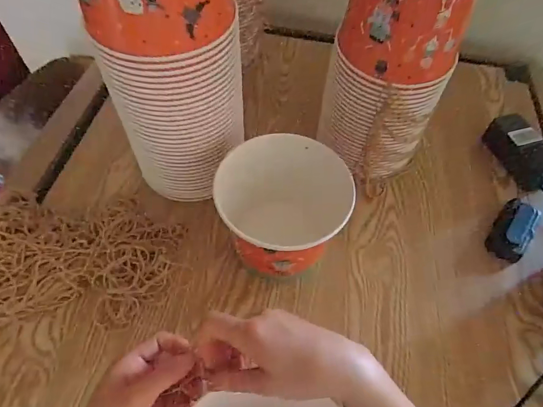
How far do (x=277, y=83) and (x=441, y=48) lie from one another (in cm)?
36.4

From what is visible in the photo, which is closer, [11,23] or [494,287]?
[494,287]

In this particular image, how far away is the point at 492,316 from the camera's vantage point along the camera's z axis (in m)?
0.508

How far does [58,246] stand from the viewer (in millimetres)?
507

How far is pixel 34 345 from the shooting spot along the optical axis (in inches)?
18.17

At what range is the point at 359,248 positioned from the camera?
1.809 ft

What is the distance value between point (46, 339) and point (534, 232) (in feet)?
2.244

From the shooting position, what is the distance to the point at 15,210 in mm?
542

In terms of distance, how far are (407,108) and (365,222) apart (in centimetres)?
17.8

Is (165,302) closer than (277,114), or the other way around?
(165,302)

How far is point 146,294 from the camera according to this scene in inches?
19.54

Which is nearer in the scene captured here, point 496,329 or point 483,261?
point 496,329

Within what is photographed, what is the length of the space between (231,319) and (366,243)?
30.9cm

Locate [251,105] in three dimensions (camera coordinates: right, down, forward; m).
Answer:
(-0.038, -0.185, 0.715)

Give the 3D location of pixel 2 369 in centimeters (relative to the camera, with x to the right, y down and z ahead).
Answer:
(-31.0, 19.1, 44.9)

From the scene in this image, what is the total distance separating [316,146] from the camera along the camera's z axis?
0.489 metres

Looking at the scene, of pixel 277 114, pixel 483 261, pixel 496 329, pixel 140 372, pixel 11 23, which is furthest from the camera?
pixel 11 23

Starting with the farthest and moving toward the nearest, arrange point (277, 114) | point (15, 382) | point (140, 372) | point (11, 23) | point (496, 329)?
1. point (11, 23)
2. point (277, 114)
3. point (496, 329)
4. point (15, 382)
5. point (140, 372)

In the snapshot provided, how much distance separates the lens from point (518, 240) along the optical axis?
21.92 inches

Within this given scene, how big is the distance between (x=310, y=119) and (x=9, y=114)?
0.777 meters

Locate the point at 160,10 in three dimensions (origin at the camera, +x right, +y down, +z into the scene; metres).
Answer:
(-0.099, -0.173, 0.346)

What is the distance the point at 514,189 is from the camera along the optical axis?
0.632 meters

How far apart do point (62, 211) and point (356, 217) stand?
431 millimetres
